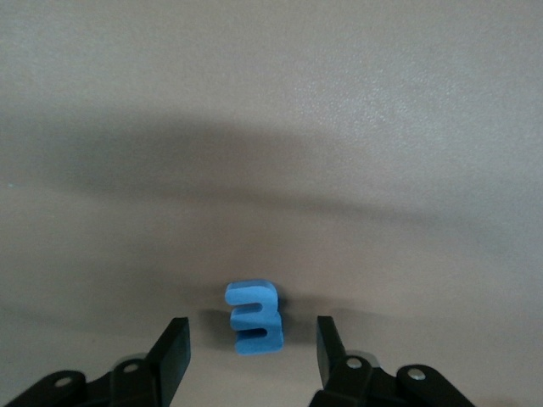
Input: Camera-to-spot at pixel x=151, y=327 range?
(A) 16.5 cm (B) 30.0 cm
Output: A
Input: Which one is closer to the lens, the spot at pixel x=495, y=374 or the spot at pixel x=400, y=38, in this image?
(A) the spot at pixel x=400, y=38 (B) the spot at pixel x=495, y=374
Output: A
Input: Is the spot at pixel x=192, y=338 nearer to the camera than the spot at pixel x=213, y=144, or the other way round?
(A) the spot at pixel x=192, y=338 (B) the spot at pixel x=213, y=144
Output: B
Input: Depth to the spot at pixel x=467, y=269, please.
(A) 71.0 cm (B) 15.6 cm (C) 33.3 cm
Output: B
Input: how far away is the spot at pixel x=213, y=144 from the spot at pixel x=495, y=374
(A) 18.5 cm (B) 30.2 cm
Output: A
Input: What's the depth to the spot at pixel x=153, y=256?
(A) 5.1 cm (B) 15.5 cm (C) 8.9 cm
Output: B
